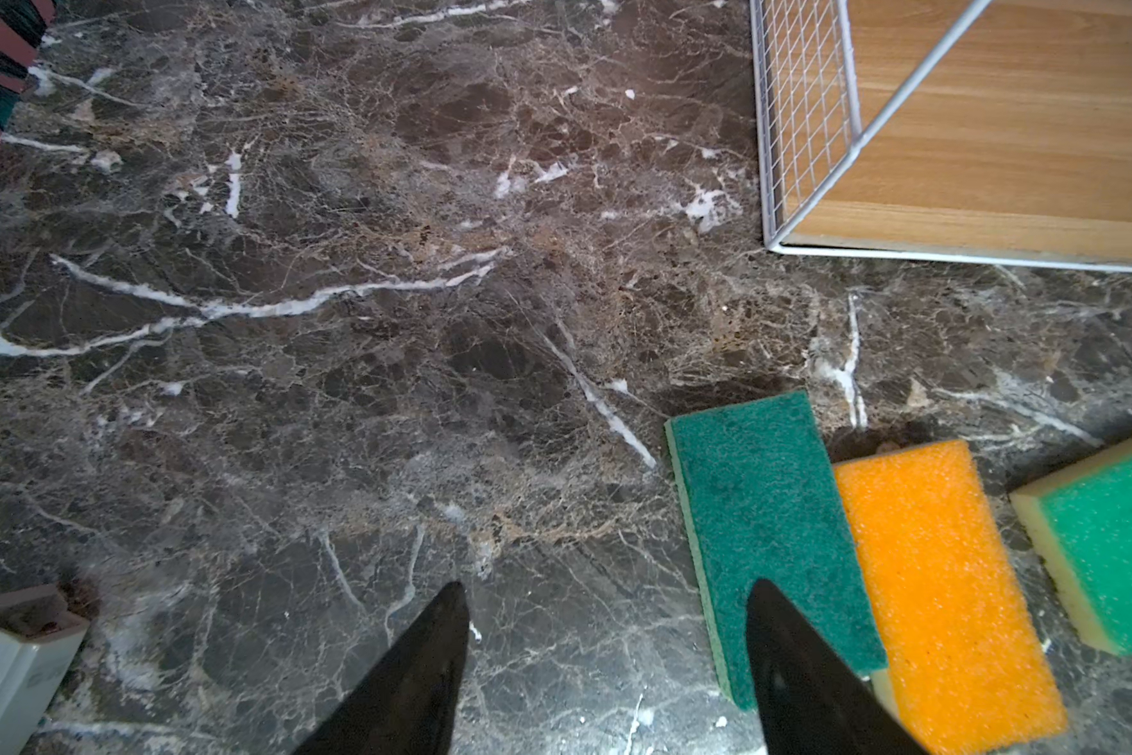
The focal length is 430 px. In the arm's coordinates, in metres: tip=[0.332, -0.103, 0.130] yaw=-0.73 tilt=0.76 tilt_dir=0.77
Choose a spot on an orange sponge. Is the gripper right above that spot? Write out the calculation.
Orange sponge: pixel (973, 692)
Going straight down, the gripper lands at: (582, 546)
Error right in the picture ≈ 0.166 m
Error up in the picture ≈ -0.055 m
Picture right, in the arm's axes = (cos(yaw), sin(yaw)) = (cos(-0.73), sin(-0.73)) = (0.745, -0.667)
Picture up, in the arm's axes = (-sin(yaw), cos(yaw)) = (0.667, 0.745)
Move = error right * picture right + error up * picture up = 0.166 * (0.745, -0.667) + (-0.055) * (0.667, 0.745) = (0.087, -0.152) m
Goal = tip + move = (0.332, -0.103) + (0.087, -0.152) = (0.419, -0.255) m
Distance to move = sqrt(0.087^2 + (-0.152)^2) = 0.175 m
Lined up (within 0.02 m)? 0.175 >= 0.02, so no
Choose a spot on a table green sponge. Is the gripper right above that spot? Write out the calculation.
Table green sponge: pixel (754, 477)
Going straight down, the gripper lands at: (582, 546)
Error right in the picture ≈ 0.078 m
Error up in the picture ≈ 0.028 m
Picture right, in the arm's axes = (cos(yaw), sin(yaw)) = (cos(-0.73), sin(-0.73)) = (0.745, -0.667)
Picture up, in the arm's axes = (-sin(yaw), cos(yaw)) = (0.667, 0.745)
Move = error right * picture right + error up * picture up = 0.078 * (0.745, -0.667) + 0.028 * (0.667, 0.745) = (0.077, -0.031) m
Goal = tip + move = (0.332, -0.103) + (0.077, -0.031) = (0.409, -0.134) m
Distance to move = sqrt(0.077^2 + (-0.031)^2) = 0.083 m
Lined up (within 0.02 m)? 0.083 >= 0.02, so no
